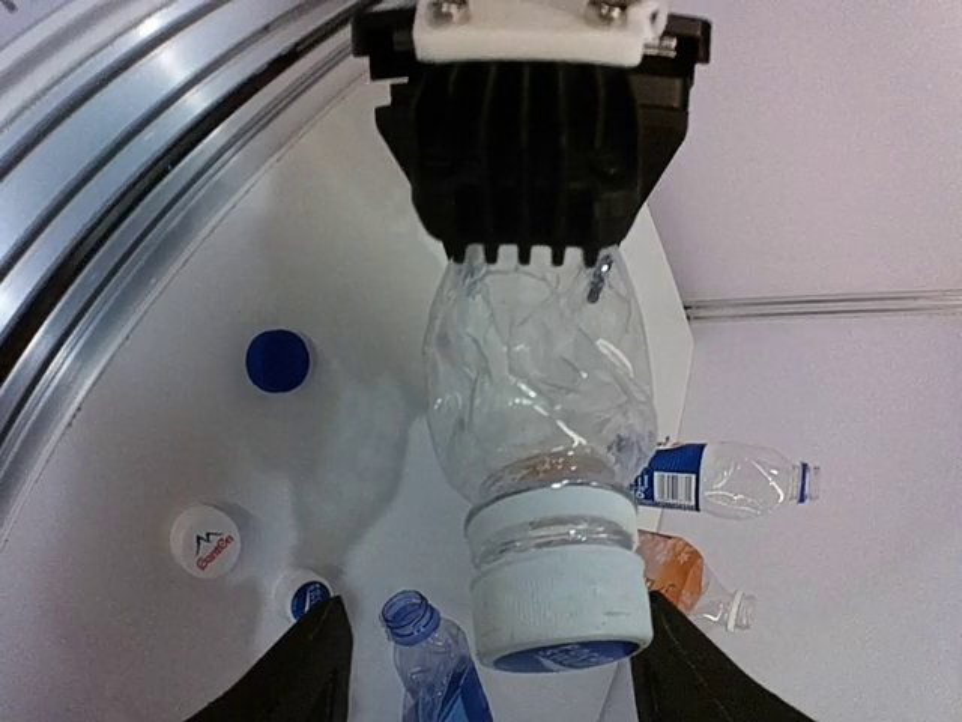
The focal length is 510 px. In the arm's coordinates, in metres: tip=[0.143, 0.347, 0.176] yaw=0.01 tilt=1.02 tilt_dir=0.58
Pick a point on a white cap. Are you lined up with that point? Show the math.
White cap: pixel (205, 537)
Going straight down, the gripper lands at: (179, 497)
Gap right in the image ≈ 0.006 m
Gap up in the image ≈ -0.017 m
Image right, in the arm's axes = (cos(yaw), sin(yaw)) = (cos(0.01), sin(0.01)) = (1.000, 0.010)
Image up, in the arm's axes = (-sin(yaw), cos(yaw)) = (-0.010, 1.000)
Move = gap right × image right + gap up × image up = 0.006 × (1.000, 0.010) + (-0.017) × (-0.010, 1.000) = (0.006, -0.017) m
New position = tip + move = (0.143, 0.347) + (0.006, -0.017) = (0.149, 0.330) m
Length of the move = √(0.006² + (-0.017)²) = 0.018 m
Lined up (within 0.02 m)? 0.018 < 0.02, so yes
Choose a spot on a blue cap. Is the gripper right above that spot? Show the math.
Blue cap: pixel (278, 354)
Going straight down, the gripper lands at: (179, 497)
Gap right in the image ≈ 0.051 m
Gap up in the image ≈ 0.063 m
Image right, in the arm's axes = (cos(yaw), sin(yaw)) = (cos(0.01), sin(0.01)) = (1.000, 0.010)
Image up, in the arm's axes = (-sin(yaw), cos(yaw)) = (-0.010, 1.000)
Move = gap right × image right + gap up × image up = 0.051 × (1.000, 0.010) + 0.063 × (-0.010, 1.000) = (0.050, 0.064) m
New position = tip + move = (0.143, 0.347) + (0.050, 0.064) = (0.193, 0.411) m
Length of the move = √(0.050² + 0.064²) = 0.081 m
Lined up (within 0.02 m)? 0.081 ≥ 0.02, so no
